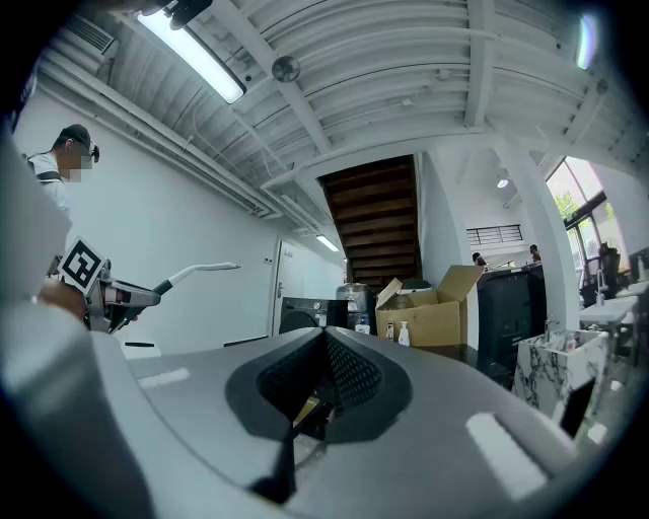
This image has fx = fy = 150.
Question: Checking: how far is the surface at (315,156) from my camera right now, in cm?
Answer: Maybe 168 cm.

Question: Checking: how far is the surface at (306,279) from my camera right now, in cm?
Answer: Maybe 382 cm.

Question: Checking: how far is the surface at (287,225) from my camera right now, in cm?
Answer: Maybe 334 cm.

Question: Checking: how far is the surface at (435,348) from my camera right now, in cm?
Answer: Maybe 72 cm.

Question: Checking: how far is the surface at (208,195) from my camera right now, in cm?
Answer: Maybe 177 cm.

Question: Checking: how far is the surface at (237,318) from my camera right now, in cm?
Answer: Maybe 206 cm.

